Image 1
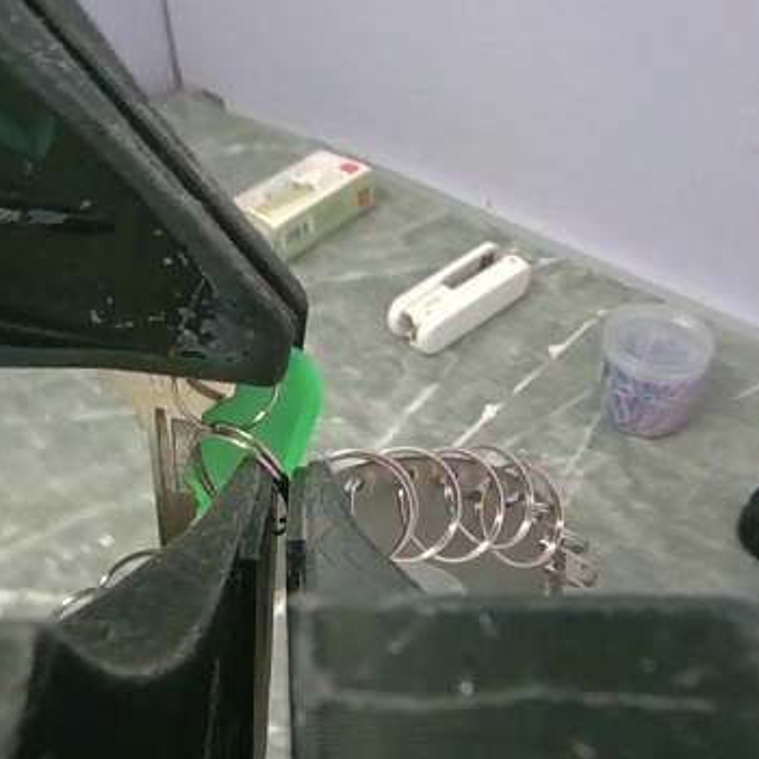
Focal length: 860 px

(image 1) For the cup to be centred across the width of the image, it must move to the left.
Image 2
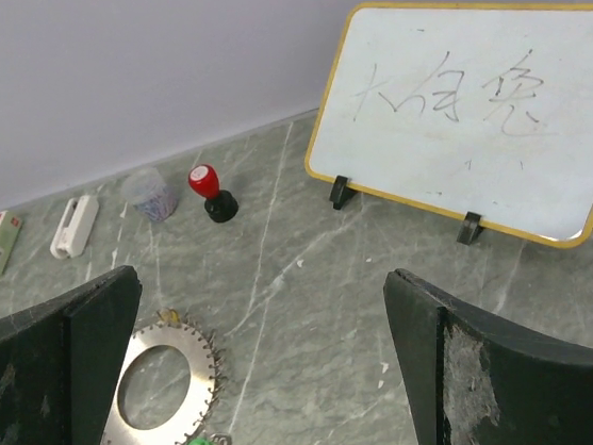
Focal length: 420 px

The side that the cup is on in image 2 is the left.
